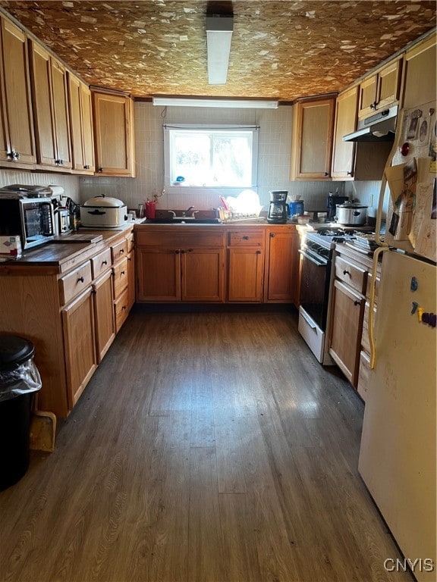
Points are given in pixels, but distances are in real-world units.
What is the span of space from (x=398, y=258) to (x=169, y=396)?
163 cm

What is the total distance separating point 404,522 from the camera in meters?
1.37

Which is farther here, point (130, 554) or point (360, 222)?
point (360, 222)

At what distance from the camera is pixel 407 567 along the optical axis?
1.38 m

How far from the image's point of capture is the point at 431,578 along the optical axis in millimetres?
1212

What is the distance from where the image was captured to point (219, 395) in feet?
8.32

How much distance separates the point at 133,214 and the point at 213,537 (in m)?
3.39

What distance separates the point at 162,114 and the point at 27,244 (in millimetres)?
2694

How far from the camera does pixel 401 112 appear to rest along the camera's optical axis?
1525mm

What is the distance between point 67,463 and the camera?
6.21ft

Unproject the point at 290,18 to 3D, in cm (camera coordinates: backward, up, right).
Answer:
(-220, 149, 40)

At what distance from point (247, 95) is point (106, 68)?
59.8 inches

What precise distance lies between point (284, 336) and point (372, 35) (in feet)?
7.50

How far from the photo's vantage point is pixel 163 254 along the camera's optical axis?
399 cm

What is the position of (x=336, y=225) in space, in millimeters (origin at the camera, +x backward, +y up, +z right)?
(-3832, 625, 1124)

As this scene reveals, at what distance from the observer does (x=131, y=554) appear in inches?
55.8

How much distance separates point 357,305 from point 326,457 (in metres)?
0.90

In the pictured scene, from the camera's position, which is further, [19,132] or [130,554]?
[19,132]

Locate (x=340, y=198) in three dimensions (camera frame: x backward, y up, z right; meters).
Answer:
(-4.27, 0.98, 1.29)

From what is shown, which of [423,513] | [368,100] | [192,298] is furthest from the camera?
[192,298]

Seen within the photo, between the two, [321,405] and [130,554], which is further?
[321,405]

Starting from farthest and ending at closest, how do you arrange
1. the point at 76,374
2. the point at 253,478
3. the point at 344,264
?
1. the point at 344,264
2. the point at 76,374
3. the point at 253,478

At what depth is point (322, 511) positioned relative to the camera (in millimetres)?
1620
